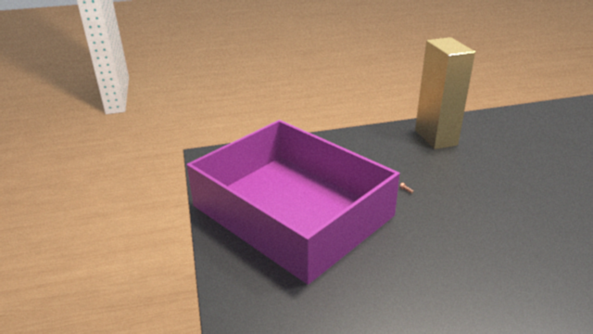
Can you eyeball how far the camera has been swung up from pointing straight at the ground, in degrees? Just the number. 57
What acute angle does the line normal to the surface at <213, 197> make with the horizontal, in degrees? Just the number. 0
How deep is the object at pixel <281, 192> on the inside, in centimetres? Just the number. 8.5
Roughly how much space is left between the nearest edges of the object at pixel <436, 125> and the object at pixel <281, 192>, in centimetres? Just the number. 24.8
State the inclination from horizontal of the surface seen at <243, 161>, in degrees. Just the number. 90
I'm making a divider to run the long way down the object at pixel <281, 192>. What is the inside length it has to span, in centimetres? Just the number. 28.0
